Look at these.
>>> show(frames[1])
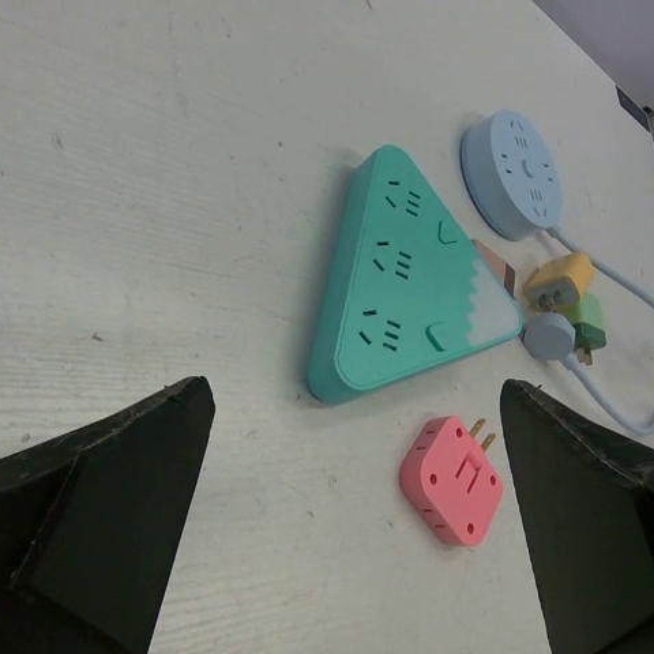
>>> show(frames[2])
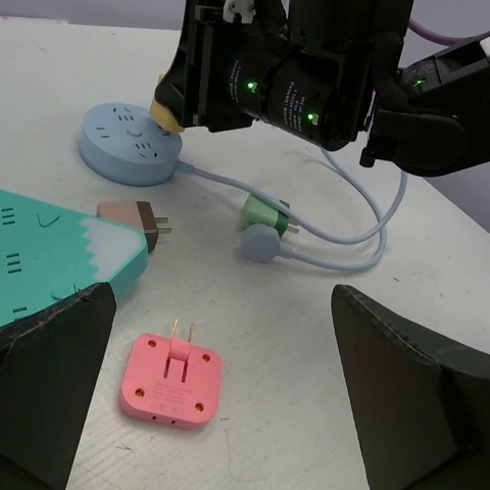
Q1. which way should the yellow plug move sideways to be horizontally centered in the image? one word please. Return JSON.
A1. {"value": "right"}

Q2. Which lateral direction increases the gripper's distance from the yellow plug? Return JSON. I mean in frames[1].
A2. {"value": "left"}

